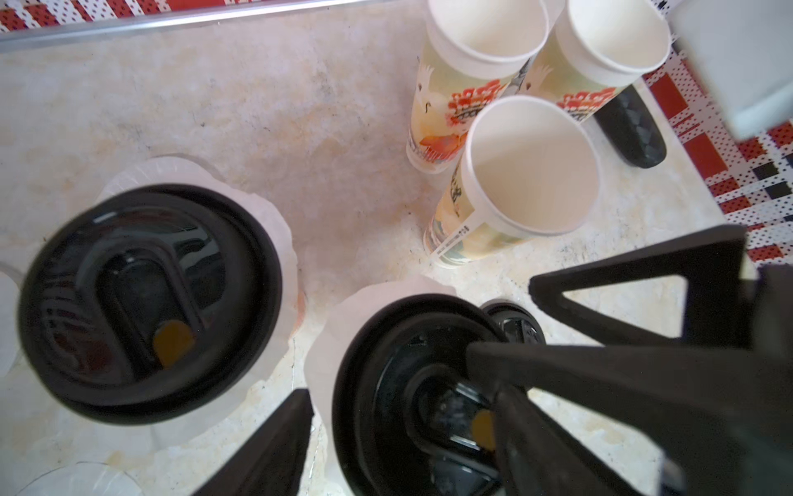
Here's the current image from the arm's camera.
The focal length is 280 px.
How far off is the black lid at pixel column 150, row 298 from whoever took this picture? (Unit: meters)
0.10 m.
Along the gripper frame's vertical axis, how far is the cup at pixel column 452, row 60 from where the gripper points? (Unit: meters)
0.11 m up.
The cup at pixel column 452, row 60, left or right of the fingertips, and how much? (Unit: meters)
0.04 m to the right.
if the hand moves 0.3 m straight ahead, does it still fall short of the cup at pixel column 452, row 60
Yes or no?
No.
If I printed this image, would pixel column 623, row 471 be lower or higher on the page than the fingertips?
Lower.
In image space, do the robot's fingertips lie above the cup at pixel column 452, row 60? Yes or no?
No.
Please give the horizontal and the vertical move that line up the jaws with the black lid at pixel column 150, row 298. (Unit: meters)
0.09 m to the left / 0.03 m up.
